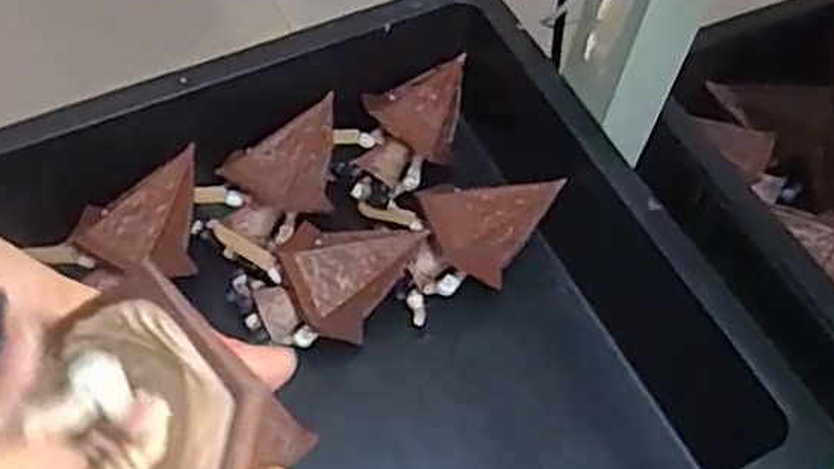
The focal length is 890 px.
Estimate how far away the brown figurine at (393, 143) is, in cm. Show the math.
Opposite edges: (459, 55), (405, 227)
Actual size ≈ 10.7 cm
Size in the image = √((459 − 405)² + (227 − 55)²) = 180 px
Distance from the camera = focal length × actual size ÷ size in the image = 890 × 10.7 ÷ 180 = 52.9 cm
